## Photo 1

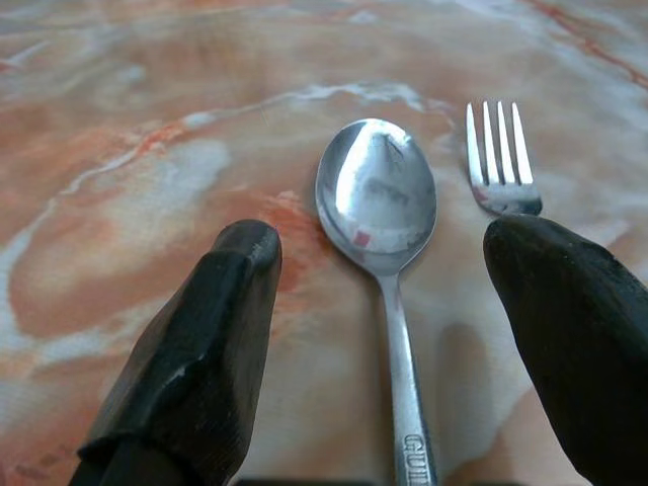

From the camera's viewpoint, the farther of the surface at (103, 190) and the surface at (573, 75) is the surface at (573, 75).
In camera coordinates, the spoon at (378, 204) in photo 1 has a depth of 13.4 centimeters.
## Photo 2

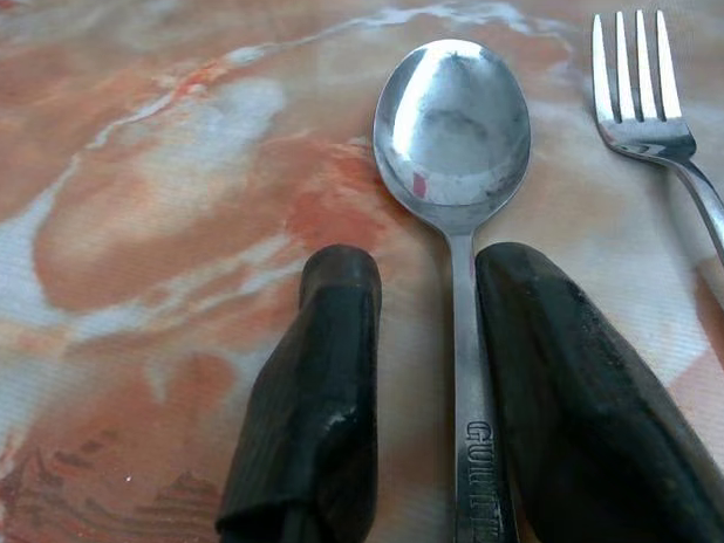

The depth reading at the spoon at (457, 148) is 12.9 centimeters.
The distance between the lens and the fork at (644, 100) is 14.0 centimeters.
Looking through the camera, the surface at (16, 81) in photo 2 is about 17.5 centimeters away.
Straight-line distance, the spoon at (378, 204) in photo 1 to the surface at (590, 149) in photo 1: 10.9 centimeters.
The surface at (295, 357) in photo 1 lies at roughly 11.2 centimeters from the camera.
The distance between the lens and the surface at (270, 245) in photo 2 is 12.1 centimeters.
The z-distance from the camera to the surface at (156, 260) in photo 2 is 12.1 centimeters.
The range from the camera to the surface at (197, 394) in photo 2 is 9.9 centimeters.
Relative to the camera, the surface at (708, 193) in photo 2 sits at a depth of 11.5 centimeters.
